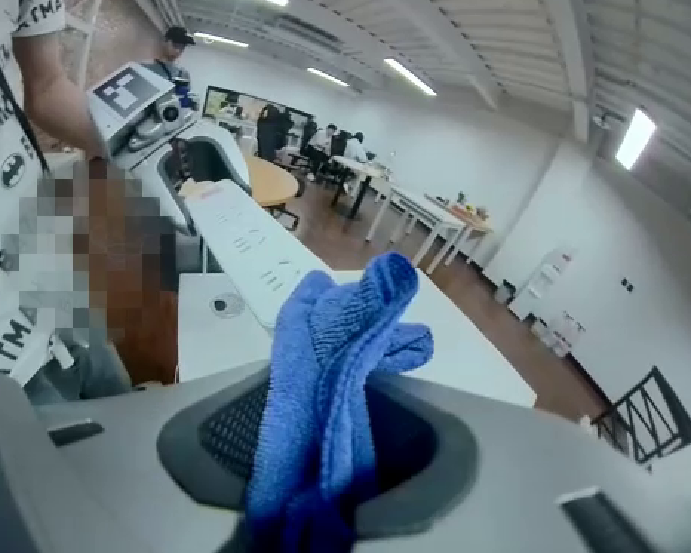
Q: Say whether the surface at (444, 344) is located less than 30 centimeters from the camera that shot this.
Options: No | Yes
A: No
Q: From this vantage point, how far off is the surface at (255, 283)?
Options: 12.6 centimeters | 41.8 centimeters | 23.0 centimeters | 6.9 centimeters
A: 12.6 centimeters
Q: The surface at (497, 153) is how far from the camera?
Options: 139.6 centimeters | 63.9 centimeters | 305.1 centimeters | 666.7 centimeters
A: 305.1 centimeters
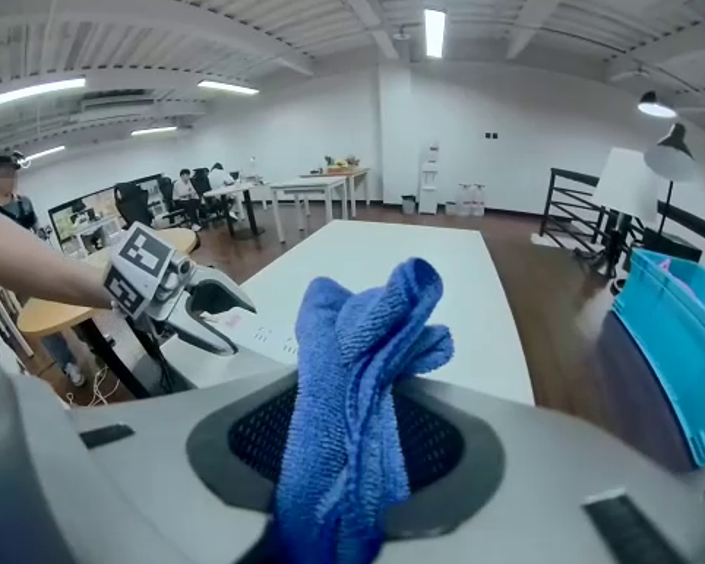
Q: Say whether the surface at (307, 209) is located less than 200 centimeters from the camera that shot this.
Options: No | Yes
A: No
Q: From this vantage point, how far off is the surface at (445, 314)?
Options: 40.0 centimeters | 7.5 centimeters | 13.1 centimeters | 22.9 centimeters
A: 40.0 centimeters
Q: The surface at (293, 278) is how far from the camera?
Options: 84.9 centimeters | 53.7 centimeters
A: 53.7 centimeters
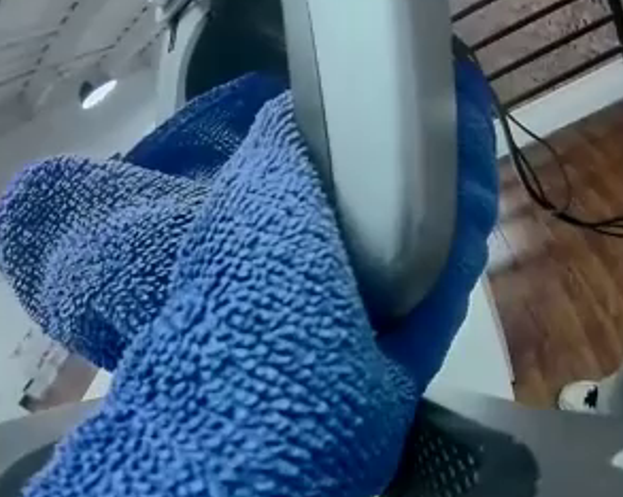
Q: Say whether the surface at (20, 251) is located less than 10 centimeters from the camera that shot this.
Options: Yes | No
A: Yes
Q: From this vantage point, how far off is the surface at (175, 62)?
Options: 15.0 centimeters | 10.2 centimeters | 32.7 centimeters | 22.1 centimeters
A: 10.2 centimeters
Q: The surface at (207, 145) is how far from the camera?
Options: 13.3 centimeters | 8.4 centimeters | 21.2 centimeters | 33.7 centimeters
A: 8.4 centimeters
